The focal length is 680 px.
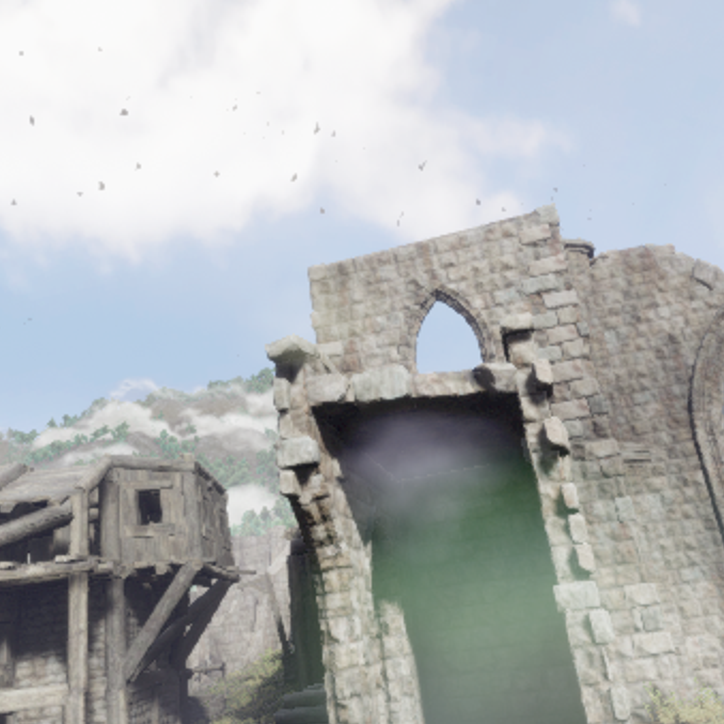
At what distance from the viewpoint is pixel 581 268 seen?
1546 cm

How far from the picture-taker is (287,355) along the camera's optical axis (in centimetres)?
949

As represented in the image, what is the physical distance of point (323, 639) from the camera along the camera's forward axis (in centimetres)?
923

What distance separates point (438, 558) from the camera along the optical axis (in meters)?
13.9

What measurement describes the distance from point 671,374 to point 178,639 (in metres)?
15.6

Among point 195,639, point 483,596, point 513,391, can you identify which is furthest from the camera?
point 195,639

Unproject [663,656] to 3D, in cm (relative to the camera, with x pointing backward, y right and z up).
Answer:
(-1224, 547, -537)

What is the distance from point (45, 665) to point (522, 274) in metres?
15.1

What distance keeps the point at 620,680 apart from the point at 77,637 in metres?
11.5

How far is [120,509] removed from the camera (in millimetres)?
18577

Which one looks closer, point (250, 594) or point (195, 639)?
point (195, 639)

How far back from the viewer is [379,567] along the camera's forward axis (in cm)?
1192

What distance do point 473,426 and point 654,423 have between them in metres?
4.98

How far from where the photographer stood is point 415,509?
47.1ft

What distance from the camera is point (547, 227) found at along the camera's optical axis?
51.4ft

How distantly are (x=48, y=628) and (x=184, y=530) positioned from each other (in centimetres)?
412

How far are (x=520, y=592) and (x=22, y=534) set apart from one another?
11.4 m

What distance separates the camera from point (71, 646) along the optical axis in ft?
49.3

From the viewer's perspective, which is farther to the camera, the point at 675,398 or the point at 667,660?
the point at 675,398

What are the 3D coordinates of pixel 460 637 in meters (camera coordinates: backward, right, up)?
(-13.26, 1.93, -5.45)

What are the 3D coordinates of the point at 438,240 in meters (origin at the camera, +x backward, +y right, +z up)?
(-16.36, 1.82, 2.85)

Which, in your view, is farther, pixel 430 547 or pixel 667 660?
pixel 430 547

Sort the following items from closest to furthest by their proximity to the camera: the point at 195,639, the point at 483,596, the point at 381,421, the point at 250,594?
1. the point at 381,421
2. the point at 483,596
3. the point at 195,639
4. the point at 250,594
